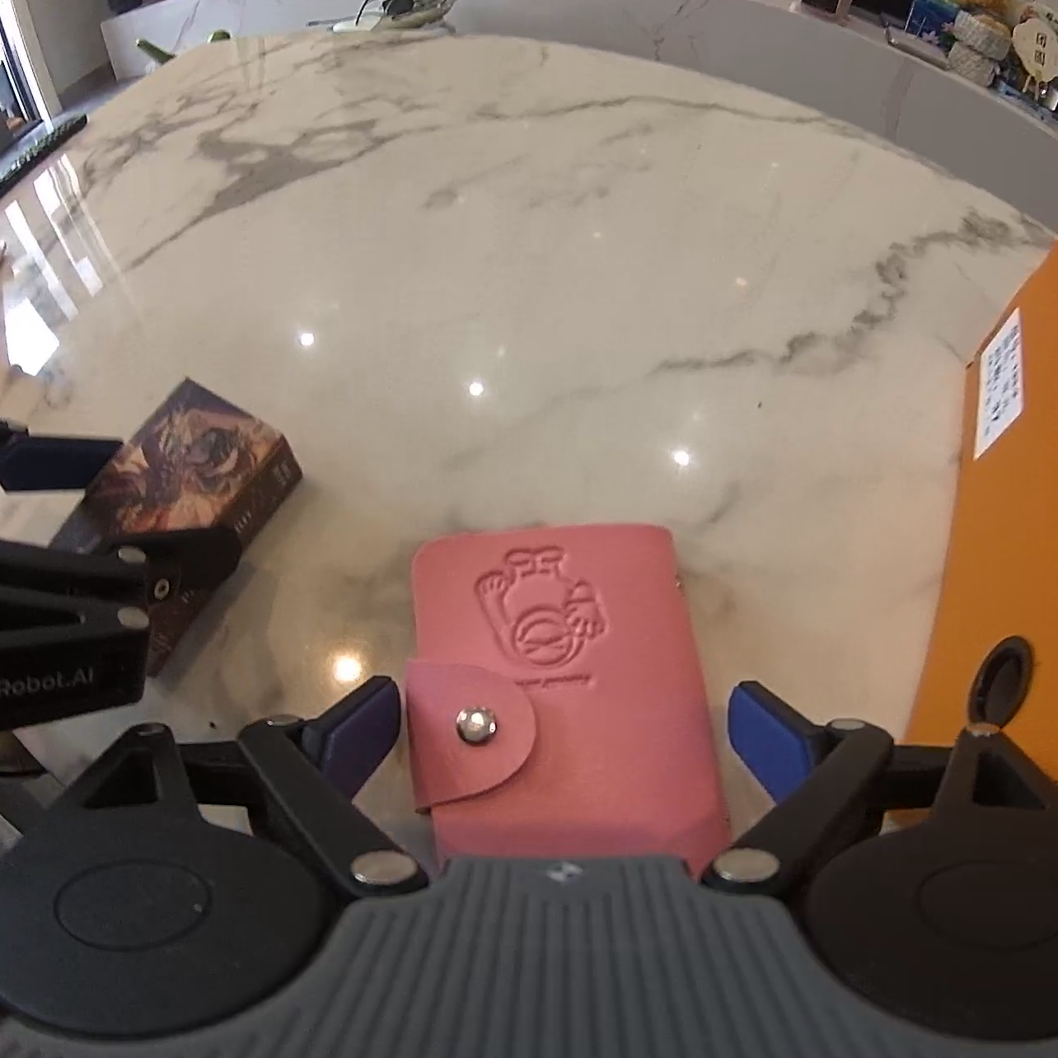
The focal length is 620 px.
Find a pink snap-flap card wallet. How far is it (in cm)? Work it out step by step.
Pixel: (557, 692)
Edge pixels: (408, 719), (705, 693)
Size in the image = √((705 − 408)² + (719 − 693)²) = 298 px
Physical size ≈ 6.7 cm
Depth = focal length × physical size ÷ size in the image = 620 × 6.7 ÷ 298 = 13.9 cm
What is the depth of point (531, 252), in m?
0.252
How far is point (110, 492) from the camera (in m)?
0.158
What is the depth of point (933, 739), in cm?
14.8
